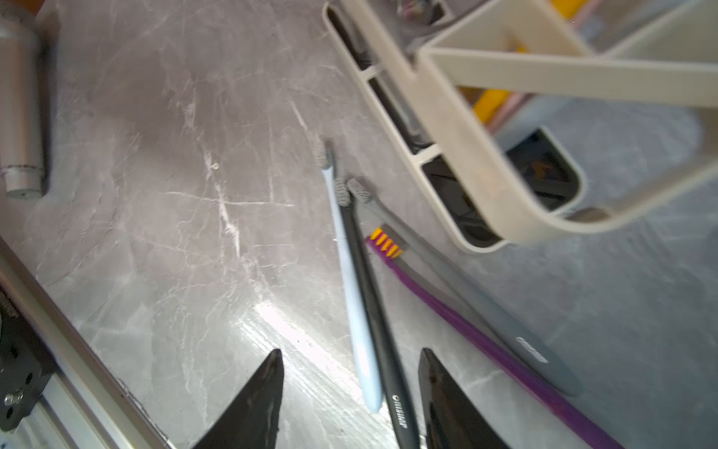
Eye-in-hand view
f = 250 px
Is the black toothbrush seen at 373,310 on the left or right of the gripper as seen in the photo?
Right, no doubt.
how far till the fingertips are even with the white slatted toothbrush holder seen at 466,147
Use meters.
0.023 m forward.
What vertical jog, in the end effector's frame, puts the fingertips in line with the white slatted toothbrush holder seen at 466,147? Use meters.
It's 0.070 m up in the gripper's frame.
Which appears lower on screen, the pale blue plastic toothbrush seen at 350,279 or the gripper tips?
In the image, the gripper tips appear lower than the pale blue plastic toothbrush seen at 350,279.
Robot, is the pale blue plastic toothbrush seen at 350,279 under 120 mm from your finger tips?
yes
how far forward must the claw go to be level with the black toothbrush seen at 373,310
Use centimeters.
I'd say 7.2 cm.
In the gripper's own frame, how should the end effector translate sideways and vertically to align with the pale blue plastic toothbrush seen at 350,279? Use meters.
You'd move 0.002 m left and 0.034 m down.
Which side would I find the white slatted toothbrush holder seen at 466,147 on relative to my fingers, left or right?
Looks like right.
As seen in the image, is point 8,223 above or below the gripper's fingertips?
In the image, point 8,223 is above the gripper's fingertips.
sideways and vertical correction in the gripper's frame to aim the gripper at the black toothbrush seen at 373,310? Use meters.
The gripper should go 0.015 m right and 0.047 m down.
